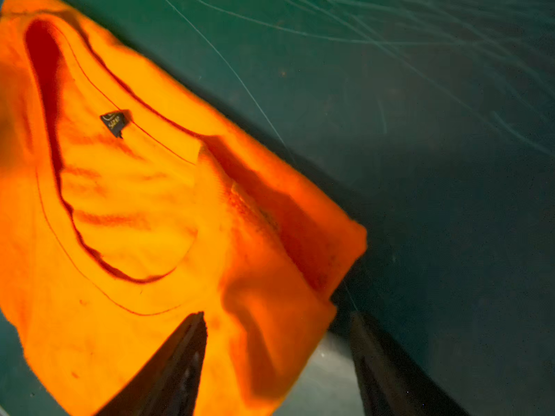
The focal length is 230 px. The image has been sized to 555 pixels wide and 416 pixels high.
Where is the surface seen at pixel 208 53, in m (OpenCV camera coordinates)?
(-0.036, -0.075, 0.118)

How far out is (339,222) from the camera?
99 millimetres

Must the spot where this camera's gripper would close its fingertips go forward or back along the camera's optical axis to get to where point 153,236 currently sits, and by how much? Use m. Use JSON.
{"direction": "forward", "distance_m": 0.035}

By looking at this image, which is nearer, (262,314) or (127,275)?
(262,314)

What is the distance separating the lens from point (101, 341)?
0.155m

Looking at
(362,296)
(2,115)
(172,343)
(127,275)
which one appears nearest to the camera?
(172,343)

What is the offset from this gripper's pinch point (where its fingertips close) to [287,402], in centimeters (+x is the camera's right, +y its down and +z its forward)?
(0.2, 4.1, 2.3)

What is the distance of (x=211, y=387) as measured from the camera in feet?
0.367

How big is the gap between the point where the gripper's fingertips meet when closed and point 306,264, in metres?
0.029

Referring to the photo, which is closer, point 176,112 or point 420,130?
point 420,130

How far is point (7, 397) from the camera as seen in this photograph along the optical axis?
22.1cm

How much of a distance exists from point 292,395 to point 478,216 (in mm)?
110

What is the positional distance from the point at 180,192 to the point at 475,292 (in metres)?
0.135

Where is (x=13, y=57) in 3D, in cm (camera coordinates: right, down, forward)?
(-20.1, -10.7, 16.9)

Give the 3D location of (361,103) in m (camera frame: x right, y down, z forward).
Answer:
(0.035, -0.040, 0.097)

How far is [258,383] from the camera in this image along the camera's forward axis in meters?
0.093

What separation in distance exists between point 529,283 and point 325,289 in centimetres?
6.9

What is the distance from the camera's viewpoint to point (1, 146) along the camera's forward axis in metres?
0.183

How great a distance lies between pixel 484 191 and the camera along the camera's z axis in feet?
0.283

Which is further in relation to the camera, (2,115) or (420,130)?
(2,115)

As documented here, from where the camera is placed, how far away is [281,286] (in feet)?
0.308

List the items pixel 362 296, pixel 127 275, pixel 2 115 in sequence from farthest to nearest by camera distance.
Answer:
pixel 2 115
pixel 127 275
pixel 362 296

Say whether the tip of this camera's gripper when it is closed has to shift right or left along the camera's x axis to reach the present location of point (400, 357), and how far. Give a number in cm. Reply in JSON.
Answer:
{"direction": "right", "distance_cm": 3.6}

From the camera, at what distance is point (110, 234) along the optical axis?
143 mm

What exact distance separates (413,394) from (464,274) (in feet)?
0.162

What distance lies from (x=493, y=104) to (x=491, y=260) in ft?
0.170

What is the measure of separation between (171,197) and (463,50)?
140mm
